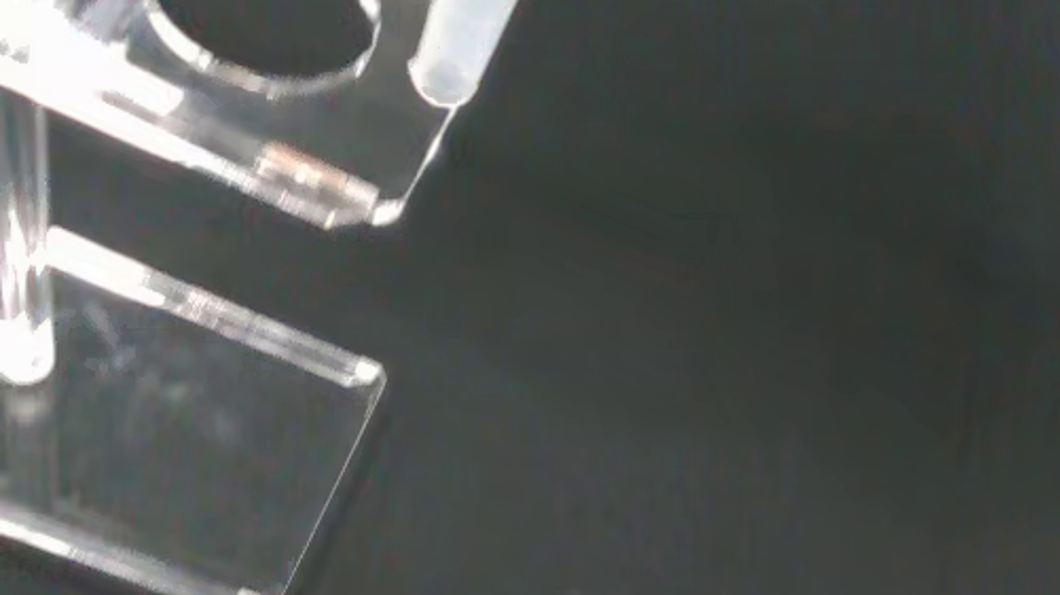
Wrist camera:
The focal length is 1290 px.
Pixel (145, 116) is 18 cm above the table.
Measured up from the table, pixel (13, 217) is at 8 cm.
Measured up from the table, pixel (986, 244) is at 0 cm.
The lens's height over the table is 39 cm.
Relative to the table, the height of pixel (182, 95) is 18 cm.
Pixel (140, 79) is 18 cm above the table.
